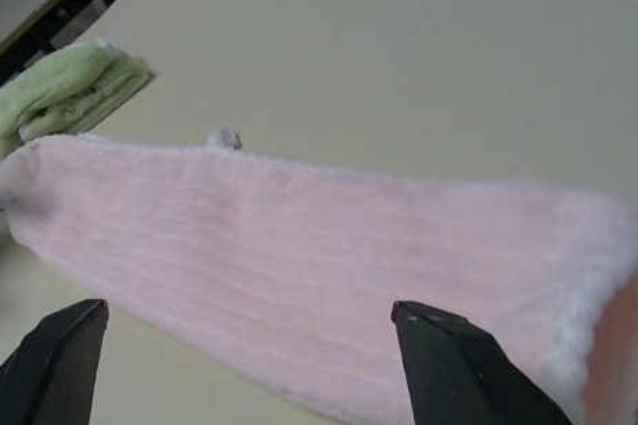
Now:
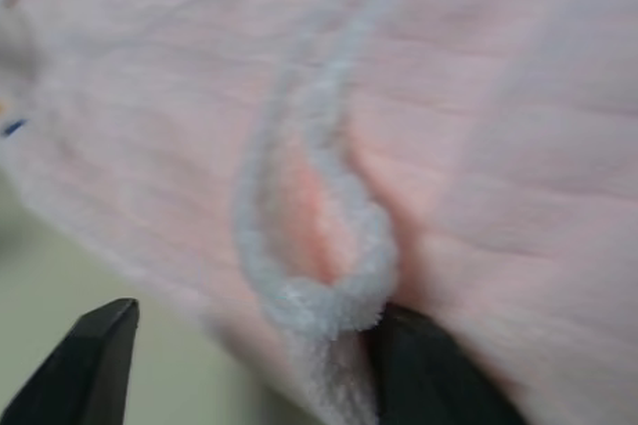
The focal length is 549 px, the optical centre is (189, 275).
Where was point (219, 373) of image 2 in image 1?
hidden
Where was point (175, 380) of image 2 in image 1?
hidden
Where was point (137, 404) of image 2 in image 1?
hidden
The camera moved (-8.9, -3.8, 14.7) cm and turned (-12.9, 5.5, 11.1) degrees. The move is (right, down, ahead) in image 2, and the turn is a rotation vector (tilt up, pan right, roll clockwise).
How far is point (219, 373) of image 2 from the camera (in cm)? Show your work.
Same point in image 1: hidden, so can't triangulate
Estimated depth ≈ 15.4 cm
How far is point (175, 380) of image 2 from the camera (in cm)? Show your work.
Same point in image 1: hidden, so can't triangulate
Estimated depth ≈ 16.1 cm
